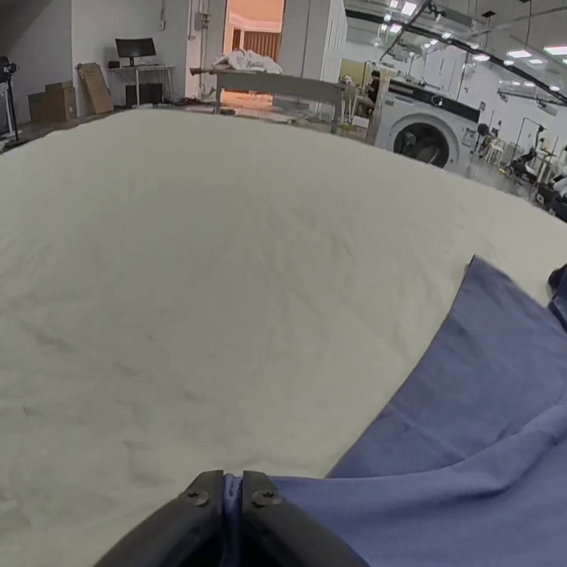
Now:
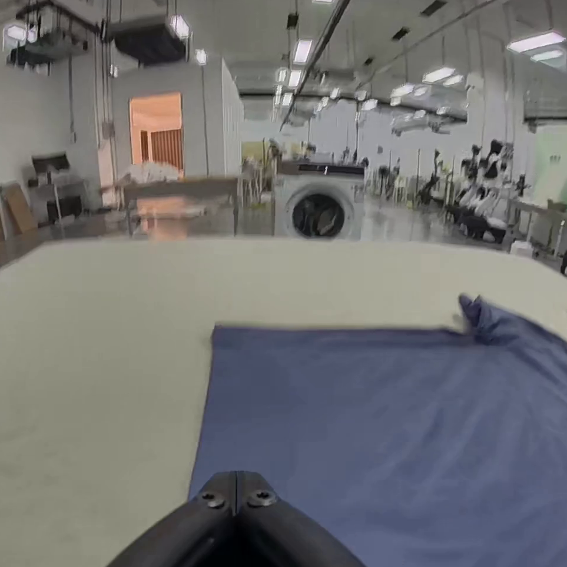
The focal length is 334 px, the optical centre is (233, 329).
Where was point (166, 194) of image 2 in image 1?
[258, 91]
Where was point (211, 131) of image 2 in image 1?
[311, 41]
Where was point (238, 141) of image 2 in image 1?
[339, 57]
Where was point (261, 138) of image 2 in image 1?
[363, 60]
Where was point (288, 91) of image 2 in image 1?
[397, 21]
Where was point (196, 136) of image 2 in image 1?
[295, 44]
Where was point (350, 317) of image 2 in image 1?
[486, 250]
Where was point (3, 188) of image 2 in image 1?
[82, 67]
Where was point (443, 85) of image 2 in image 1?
[562, 62]
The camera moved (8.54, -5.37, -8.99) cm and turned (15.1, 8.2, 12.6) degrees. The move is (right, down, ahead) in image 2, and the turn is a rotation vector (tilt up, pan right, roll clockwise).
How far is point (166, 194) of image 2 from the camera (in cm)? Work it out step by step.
Same point in image 1: (258, 91)
Lens distortion: too large to triangulate
Estimated depth: about 200.5 cm
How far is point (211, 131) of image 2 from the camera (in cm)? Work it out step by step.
Same point in image 1: (311, 41)
Lens distortion: too large to triangulate
Estimated depth: about 591.4 cm
